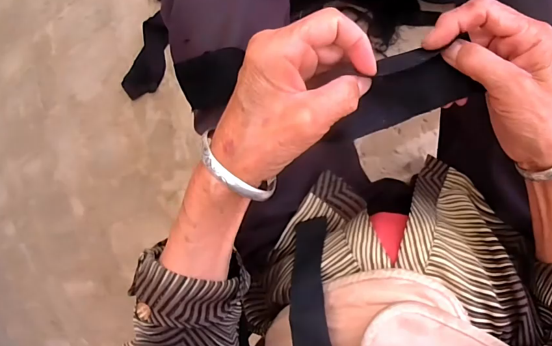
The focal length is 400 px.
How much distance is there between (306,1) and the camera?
672mm

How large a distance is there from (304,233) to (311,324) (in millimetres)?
93

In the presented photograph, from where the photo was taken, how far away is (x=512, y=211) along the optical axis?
1.015ft

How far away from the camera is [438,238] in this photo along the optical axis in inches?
12.07

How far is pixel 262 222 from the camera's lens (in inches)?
15.68

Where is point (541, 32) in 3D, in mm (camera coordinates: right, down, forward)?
(155, -90, 193)

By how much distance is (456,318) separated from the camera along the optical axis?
0.906ft

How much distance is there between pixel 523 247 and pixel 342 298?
17.3cm

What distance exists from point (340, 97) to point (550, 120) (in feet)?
0.428

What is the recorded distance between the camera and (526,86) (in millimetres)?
196

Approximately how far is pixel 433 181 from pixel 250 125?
22.6 centimetres

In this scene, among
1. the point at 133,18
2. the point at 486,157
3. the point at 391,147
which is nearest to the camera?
the point at 486,157

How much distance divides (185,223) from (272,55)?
4.95 inches

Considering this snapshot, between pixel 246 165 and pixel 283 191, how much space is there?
156 millimetres

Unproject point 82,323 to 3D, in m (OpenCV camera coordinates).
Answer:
(-0.718, 0.499, 1.229)

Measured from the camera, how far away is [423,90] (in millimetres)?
240

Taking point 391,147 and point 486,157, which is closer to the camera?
point 486,157

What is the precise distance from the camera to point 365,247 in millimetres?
320

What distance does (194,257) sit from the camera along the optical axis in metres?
0.279

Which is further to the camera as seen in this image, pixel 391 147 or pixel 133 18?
pixel 133 18

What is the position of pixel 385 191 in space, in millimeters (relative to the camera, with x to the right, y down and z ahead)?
(113, 19, 400)

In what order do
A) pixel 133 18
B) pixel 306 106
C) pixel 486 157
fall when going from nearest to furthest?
1. pixel 306 106
2. pixel 486 157
3. pixel 133 18

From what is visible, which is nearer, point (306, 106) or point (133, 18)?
point (306, 106)
